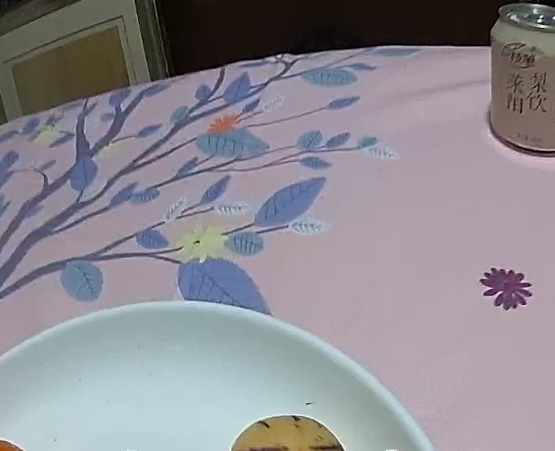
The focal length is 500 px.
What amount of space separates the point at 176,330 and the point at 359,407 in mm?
87

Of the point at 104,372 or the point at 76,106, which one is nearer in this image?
the point at 104,372

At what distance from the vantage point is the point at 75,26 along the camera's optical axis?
1181 mm

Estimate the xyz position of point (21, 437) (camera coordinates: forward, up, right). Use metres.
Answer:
(0.199, -0.096, -0.124)

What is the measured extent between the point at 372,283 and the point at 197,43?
43.30 inches

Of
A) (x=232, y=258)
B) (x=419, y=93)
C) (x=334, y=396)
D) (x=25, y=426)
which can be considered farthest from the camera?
(x=419, y=93)

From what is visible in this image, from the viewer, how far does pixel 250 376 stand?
0.632 ft

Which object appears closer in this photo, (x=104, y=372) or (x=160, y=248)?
(x=104, y=372)

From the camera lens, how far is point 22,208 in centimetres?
38.5

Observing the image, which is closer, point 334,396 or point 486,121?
point 334,396

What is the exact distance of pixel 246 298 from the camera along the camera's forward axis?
0.841 ft

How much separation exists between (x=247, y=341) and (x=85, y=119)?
393mm

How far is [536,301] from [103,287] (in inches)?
9.49

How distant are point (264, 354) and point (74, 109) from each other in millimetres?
448

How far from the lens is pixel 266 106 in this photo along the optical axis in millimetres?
410

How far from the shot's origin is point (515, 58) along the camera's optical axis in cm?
27.2

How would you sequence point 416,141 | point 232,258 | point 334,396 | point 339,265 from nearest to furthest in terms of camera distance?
1. point 334,396
2. point 339,265
3. point 232,258
4. point 416,141

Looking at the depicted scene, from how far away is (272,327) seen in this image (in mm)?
190

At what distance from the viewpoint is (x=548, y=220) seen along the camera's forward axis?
25.5cm

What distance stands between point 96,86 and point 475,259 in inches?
48.40

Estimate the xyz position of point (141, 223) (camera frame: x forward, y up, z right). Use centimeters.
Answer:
(32.9, 0.4, -9.1)

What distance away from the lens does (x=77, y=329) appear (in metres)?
0.214

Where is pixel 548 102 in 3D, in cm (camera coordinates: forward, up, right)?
(27.5, 8.6, 16.8)
